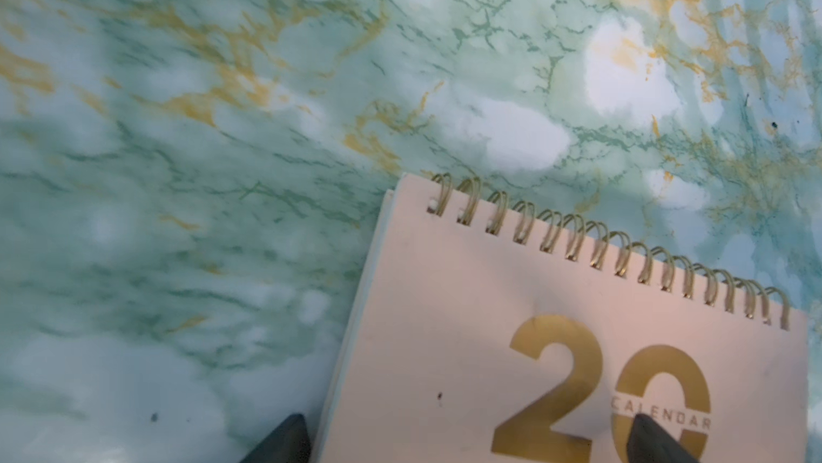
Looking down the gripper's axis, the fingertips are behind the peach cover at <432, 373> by 0.7 cm.
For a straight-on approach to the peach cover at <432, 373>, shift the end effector 0.8 cm left and 1.3 cm up.
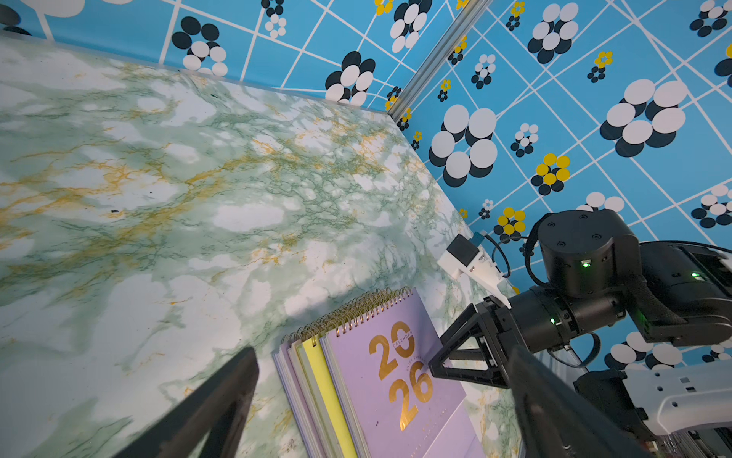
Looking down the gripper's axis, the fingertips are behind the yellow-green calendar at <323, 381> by 8.0 cm.
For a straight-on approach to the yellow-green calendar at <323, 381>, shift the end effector 5.0 cm left and 14.2 cm down.
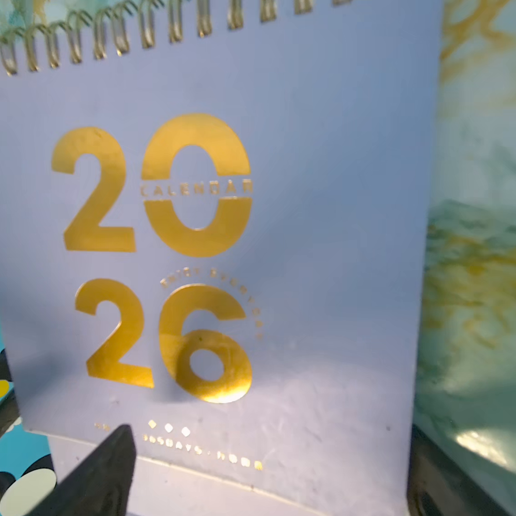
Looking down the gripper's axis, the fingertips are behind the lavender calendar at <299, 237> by 1.2 cm.
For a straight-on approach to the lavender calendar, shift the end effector 1.1 cm right and 5.9 cm up.
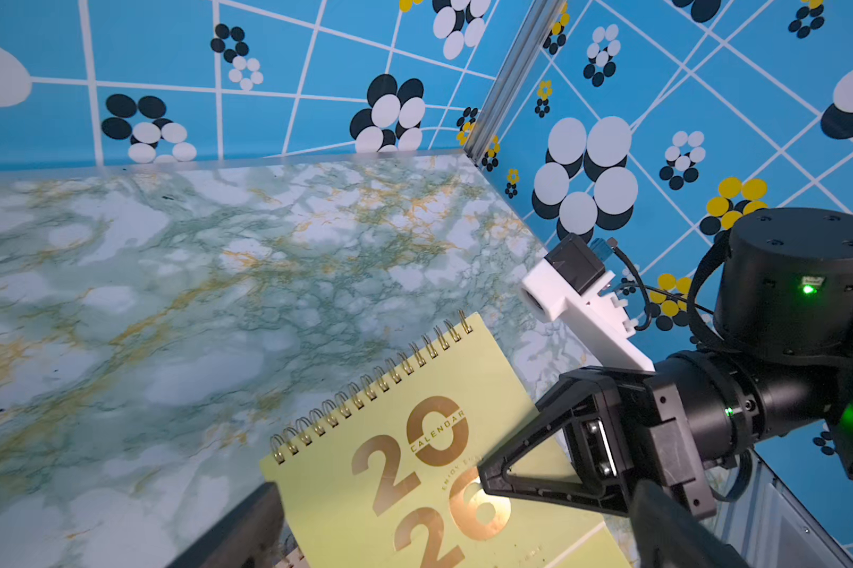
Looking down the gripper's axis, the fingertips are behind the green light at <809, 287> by 8.7 cm.
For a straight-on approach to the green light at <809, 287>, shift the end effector 16.6 cm right and 1.7 cm up.
